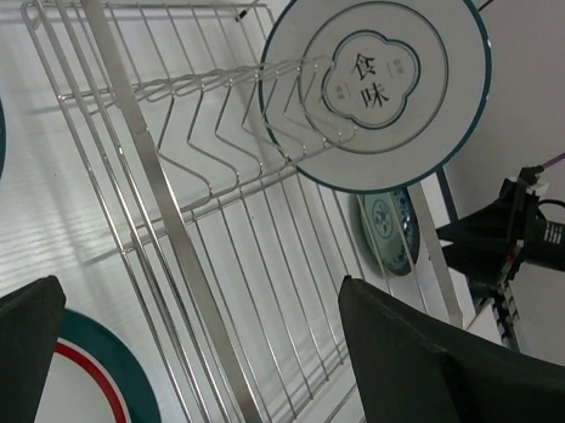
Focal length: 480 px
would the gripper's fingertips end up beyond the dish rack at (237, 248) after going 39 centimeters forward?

yep

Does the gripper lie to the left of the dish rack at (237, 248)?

yep

